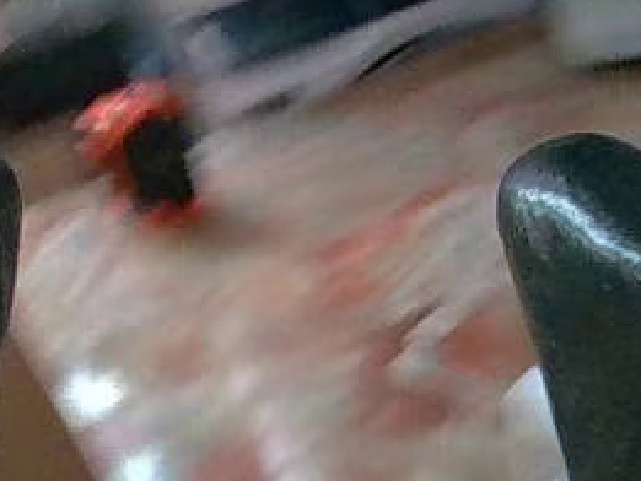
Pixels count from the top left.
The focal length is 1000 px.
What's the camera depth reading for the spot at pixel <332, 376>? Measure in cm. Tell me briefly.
Its depth is about 48.3 cm.
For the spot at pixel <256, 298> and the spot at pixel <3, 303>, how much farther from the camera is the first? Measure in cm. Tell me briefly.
The spot at pixel <256, 298> is 48.6 cm farther back.
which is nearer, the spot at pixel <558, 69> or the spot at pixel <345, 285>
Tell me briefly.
The closer one is the spot at pixel <345, 285>.
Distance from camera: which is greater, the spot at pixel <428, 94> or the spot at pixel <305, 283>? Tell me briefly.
It's the spot at pixel <428, 94>.
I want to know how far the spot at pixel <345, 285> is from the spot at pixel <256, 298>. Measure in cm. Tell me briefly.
roughly 5.4 cm
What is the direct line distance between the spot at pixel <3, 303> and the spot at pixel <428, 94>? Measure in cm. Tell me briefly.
Estimated: 81.8 cm.
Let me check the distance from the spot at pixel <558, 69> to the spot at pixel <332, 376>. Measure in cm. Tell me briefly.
About 48.6 cm apart.
